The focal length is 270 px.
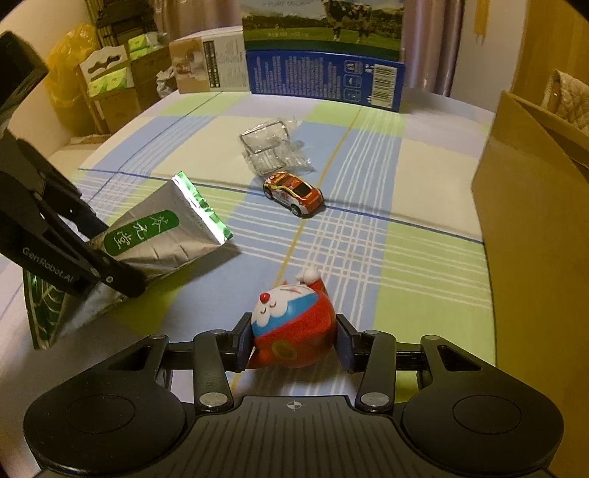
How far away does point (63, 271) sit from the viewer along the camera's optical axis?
101 mm

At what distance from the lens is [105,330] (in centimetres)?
18.3

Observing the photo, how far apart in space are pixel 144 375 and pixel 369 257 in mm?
192

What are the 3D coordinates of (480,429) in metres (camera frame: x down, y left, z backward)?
(0.037, -0.040, -0.040)

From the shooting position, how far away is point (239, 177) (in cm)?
29.5

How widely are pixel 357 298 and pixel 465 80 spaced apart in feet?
3.779

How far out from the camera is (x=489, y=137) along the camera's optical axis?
0.714ft

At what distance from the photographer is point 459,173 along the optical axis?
0.294 metres

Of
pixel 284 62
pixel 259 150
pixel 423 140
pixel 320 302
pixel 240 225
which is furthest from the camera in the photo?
pixel 284 62

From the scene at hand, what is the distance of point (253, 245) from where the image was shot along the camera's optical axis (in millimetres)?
233

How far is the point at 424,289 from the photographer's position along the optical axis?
199 millimetres

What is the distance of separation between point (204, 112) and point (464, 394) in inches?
19.95

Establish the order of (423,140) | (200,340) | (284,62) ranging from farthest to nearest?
(284,62) → (423,140) → (200,340)

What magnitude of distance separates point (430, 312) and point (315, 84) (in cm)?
41.2

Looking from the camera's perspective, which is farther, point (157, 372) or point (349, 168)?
point (349, 168)

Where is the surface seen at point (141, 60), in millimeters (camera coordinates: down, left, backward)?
(-815, 638, -810)

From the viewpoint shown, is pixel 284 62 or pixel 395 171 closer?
pixel 395 171

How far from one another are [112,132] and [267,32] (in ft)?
3.584

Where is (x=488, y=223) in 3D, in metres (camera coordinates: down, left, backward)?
(-0.030, -0.186, -0.215)

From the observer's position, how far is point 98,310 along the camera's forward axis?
17.5cm

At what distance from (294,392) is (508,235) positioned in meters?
0.200

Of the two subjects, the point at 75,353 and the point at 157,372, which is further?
the point at 75,353

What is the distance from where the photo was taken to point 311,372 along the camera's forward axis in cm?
16.4
